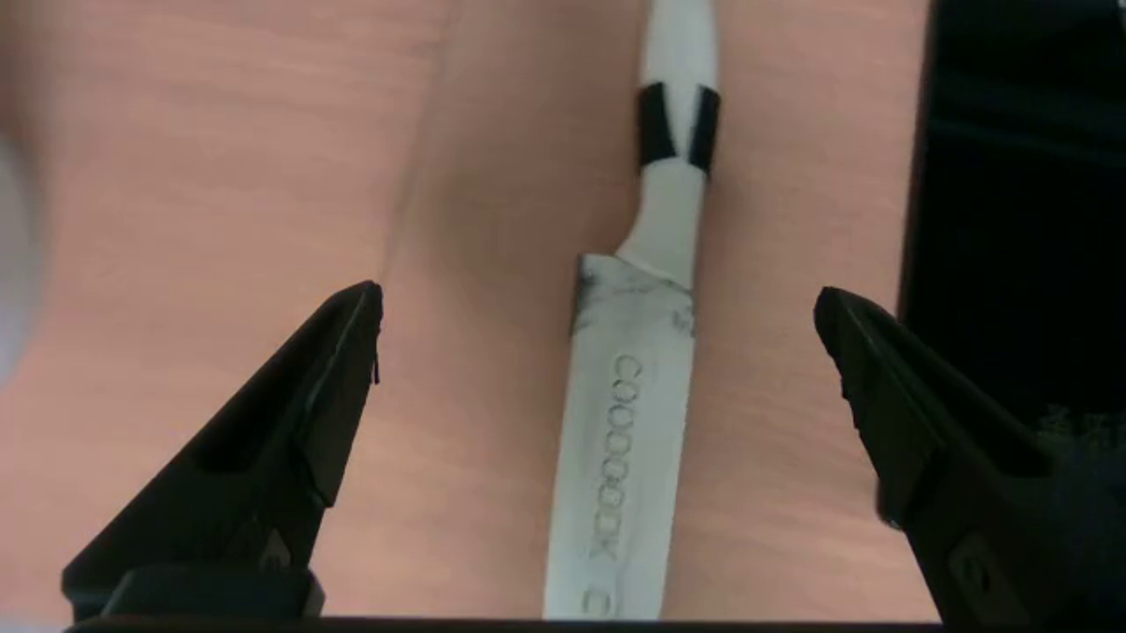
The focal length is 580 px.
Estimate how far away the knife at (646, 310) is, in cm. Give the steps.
True span: about 4.5 cm
Edges: (576, 303), (693, 316)
Span in the image = sqrt((693 - 576)^2 + (316 - 303)^2) = 118 px
Depth = focal length * true span / span in the image = 580 * 4.5 / 118 = 22.1 cm
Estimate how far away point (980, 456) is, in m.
0.08
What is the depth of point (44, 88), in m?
0.25
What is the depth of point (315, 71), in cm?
25.2
